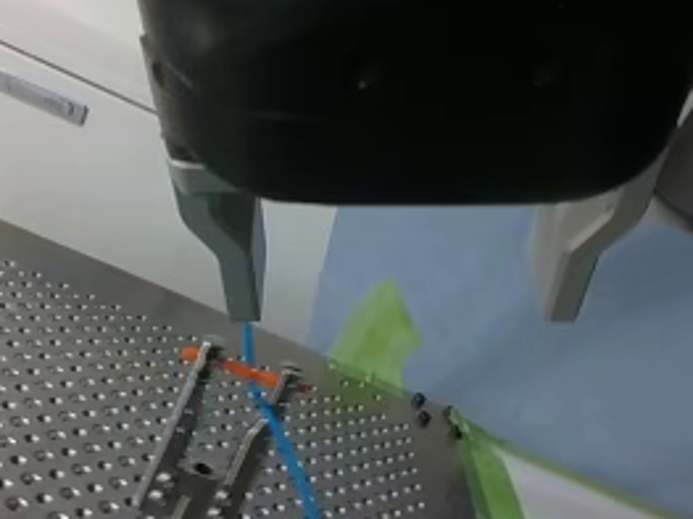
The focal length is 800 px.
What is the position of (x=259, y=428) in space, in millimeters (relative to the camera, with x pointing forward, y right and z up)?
(247, -27, -52)

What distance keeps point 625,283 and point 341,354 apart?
1.650ft

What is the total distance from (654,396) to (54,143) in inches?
31.93

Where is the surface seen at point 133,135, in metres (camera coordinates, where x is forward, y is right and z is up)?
(1.062, -0.283, 0.164)

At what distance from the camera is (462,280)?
3.196 ft

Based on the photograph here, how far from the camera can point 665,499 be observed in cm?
81.7

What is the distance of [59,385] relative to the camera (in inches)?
18.61

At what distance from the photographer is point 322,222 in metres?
1.101

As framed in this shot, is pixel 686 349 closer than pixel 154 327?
No

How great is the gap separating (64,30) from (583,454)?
897mm

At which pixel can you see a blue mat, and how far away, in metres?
(665, 370), 0.943 metres

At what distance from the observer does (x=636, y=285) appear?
40.77 inches

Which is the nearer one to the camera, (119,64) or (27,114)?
(27,114)

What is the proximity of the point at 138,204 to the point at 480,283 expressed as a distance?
18.59 inches

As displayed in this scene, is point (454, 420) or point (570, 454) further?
point (570, 454)

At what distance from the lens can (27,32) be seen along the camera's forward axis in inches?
41.97

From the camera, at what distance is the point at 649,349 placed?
961 millimetres

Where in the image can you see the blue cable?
(301, 483)

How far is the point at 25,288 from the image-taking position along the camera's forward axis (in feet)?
1.822
